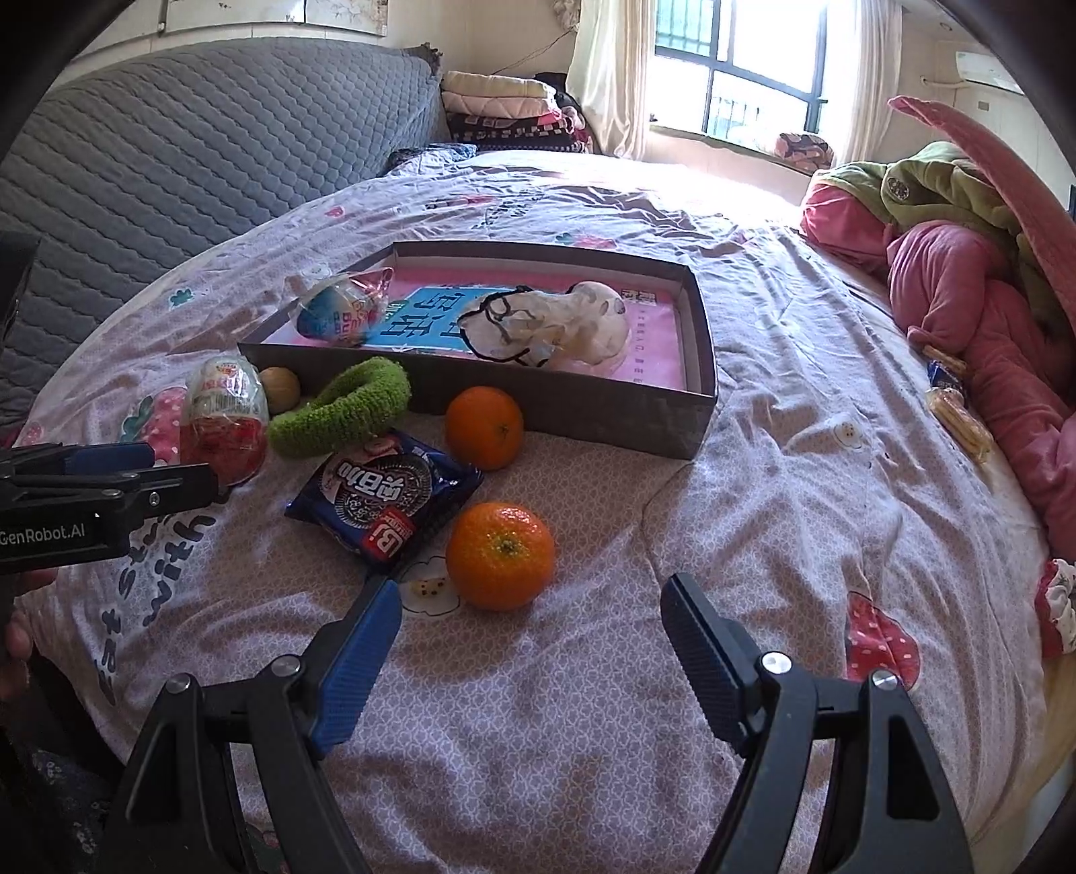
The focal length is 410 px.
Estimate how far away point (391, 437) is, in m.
0.171
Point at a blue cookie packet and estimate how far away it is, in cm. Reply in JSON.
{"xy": [382, 496], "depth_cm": 15.6}
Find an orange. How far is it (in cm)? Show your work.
Pixel: (502, 553)
Opposite edges: (446, 556), (555, 556)
Size in the image = 555 - 446 = 109 px
True size ≈ 3.9 cm
Distance from the camera = focal length * true size / size in the image = 410 * 3.9 / 109 = 14.7 cm
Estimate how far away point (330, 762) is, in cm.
10.0
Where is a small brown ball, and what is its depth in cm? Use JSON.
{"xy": [278, 380], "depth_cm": 21.2}
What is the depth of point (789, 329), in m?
0.327
